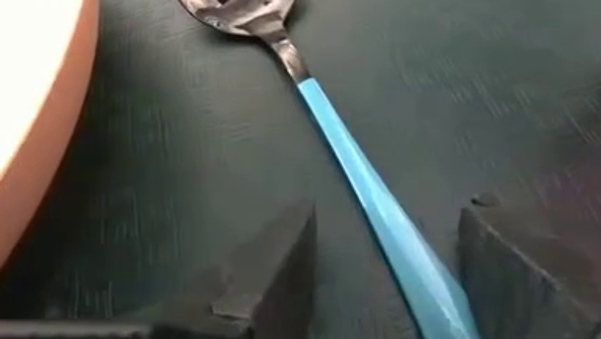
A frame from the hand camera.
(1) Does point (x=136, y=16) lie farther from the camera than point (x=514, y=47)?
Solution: yes
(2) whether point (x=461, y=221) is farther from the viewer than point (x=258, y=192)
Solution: no
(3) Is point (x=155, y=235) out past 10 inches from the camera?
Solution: no
